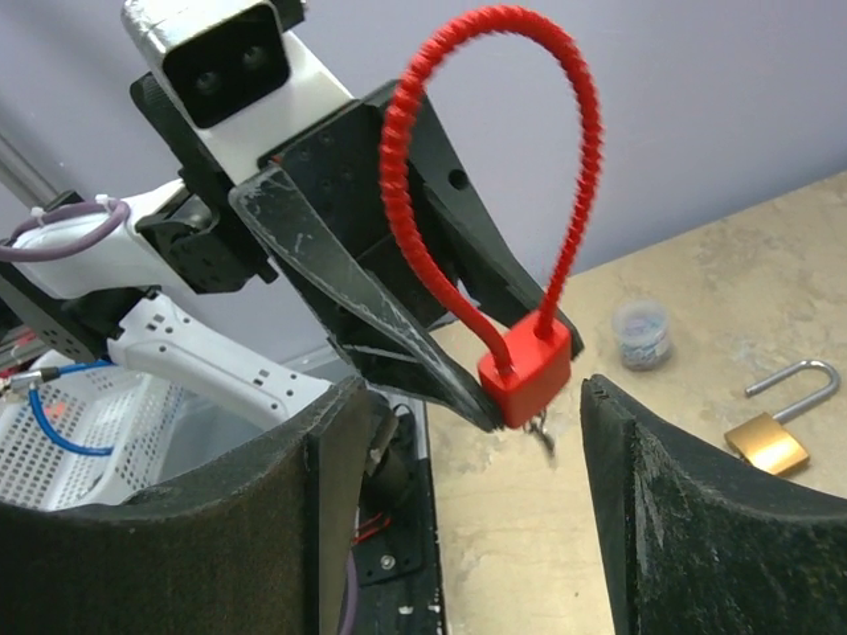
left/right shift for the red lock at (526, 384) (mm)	17 right
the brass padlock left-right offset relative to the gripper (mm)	250 right
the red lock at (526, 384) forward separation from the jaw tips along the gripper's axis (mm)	23
